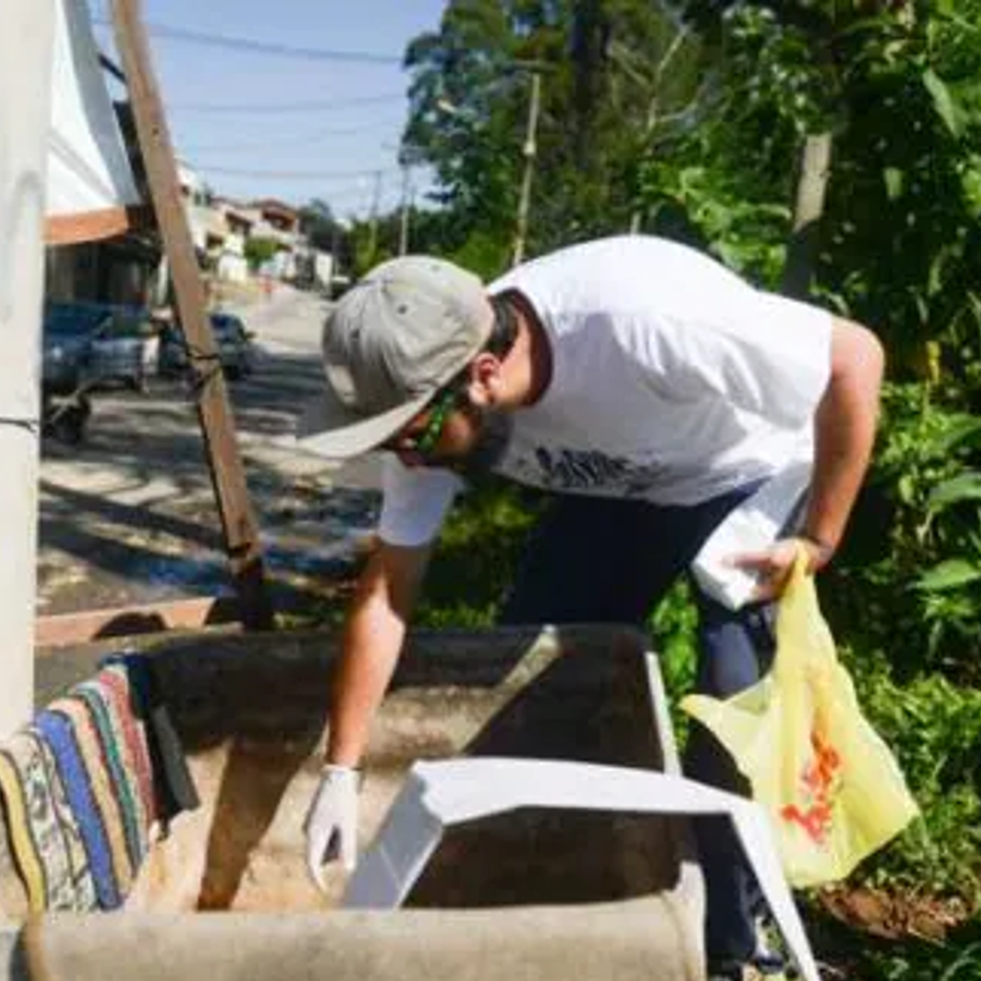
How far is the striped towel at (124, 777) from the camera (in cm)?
225.6
